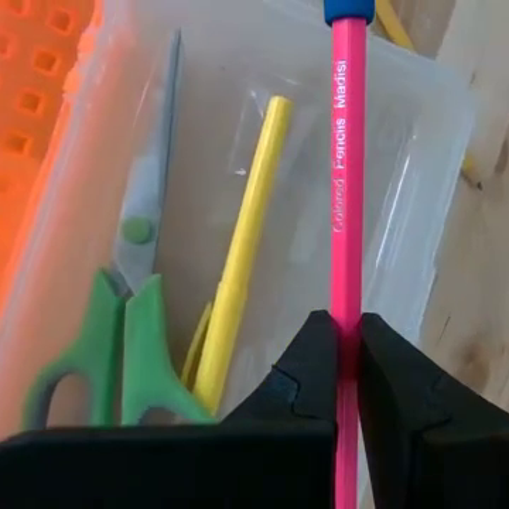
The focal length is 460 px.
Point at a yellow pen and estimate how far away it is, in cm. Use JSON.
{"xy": [231, 297], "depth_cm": 17.6}
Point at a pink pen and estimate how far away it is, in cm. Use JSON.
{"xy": [344, 62], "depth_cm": 9.2}
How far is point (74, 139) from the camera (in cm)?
14.4
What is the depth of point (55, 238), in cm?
15.1
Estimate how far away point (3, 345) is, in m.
0.143
